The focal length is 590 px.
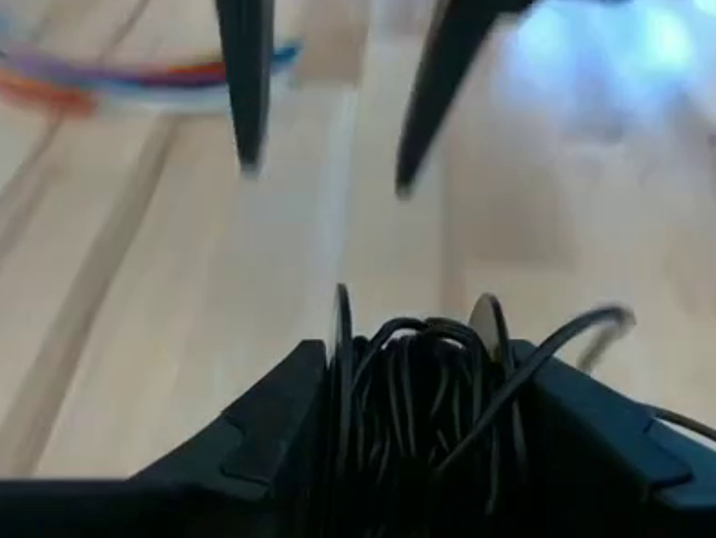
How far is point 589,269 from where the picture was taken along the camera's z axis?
21.8cm

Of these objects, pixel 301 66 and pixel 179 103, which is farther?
pixel 301 66

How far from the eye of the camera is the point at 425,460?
0.093 meters

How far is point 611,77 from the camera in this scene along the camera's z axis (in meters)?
0.311

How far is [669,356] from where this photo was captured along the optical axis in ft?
0.638

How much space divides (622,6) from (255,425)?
15.58 inches

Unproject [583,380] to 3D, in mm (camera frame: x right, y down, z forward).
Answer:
(31, 16, 83)

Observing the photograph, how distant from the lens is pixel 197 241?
21.3 cm

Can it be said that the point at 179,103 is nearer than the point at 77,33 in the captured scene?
Yes

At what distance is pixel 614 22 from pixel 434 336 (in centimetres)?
32.6

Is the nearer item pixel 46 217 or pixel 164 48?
pixel 46 217

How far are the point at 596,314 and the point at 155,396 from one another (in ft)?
0.467

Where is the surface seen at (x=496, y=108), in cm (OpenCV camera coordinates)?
(6.6, -7.7, 28.4)

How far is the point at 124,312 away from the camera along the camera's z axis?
0.626 feet

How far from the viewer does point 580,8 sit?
36.5 cm

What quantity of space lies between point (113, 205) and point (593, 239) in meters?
0.184

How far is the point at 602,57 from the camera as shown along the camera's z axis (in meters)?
0.326

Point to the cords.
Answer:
(416, 396)
